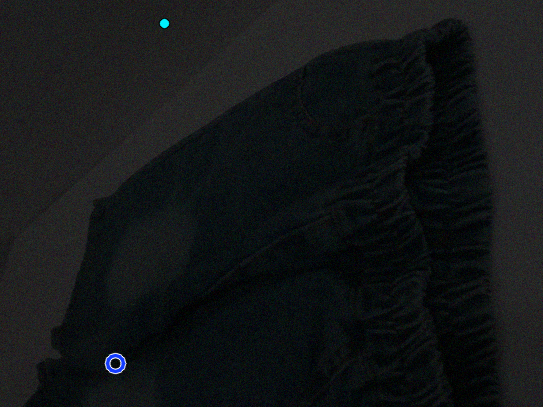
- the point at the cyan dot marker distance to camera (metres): 0.51
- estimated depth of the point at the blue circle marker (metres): 0.43
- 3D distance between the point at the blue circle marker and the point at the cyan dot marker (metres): 0.32
